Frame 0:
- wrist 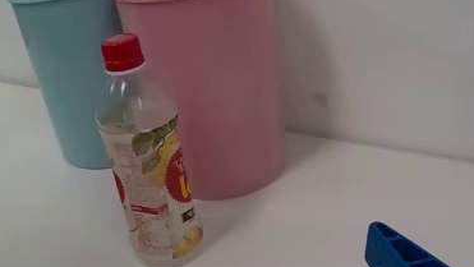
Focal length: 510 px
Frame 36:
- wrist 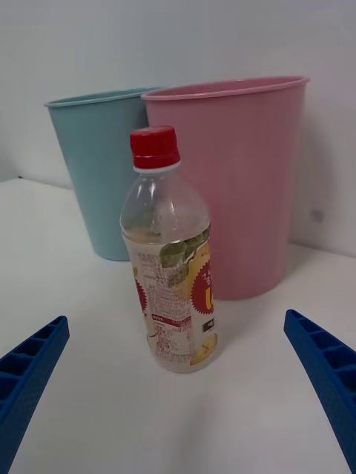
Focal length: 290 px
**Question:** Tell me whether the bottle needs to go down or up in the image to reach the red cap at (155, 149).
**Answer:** up

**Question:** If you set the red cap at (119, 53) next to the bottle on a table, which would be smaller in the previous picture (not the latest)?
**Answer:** the red cap

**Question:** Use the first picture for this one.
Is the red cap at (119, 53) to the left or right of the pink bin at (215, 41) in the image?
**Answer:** left

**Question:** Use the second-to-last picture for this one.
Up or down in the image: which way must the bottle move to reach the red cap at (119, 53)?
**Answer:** up

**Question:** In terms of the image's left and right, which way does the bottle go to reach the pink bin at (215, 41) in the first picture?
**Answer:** right

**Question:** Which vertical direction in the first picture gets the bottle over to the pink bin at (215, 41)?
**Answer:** up

